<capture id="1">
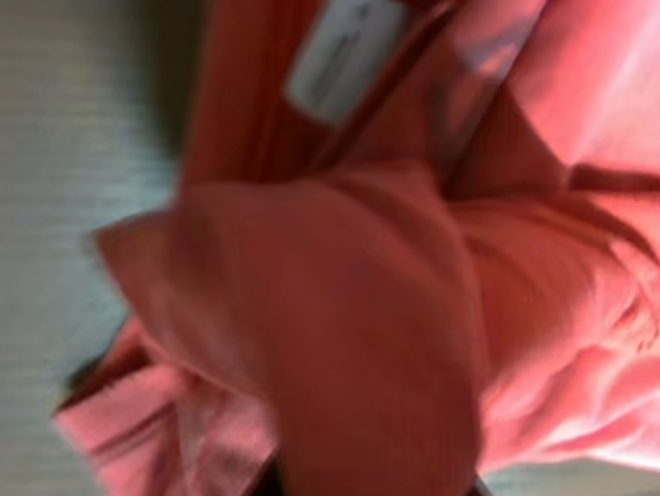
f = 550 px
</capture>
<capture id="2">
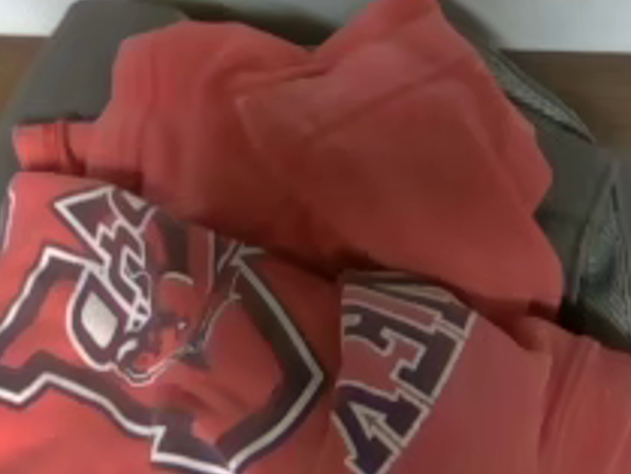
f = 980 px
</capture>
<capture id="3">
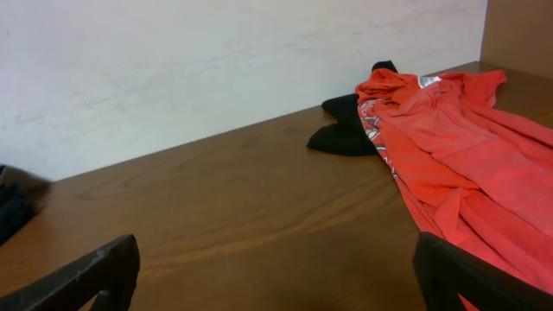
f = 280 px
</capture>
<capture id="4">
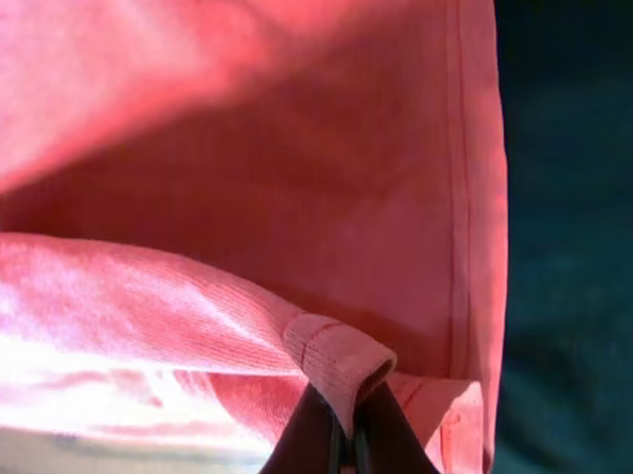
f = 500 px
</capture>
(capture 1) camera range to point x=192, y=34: 12.7 cm
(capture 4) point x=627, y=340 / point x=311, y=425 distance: 15.0 cm
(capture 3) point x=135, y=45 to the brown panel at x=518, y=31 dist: 72.3 cm
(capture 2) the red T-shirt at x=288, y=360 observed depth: 27.5 cm
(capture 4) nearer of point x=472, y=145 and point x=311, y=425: point x=311, y=425
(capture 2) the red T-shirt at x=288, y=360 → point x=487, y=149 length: 8.2 cm
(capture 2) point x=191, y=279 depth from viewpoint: 29.5 cm
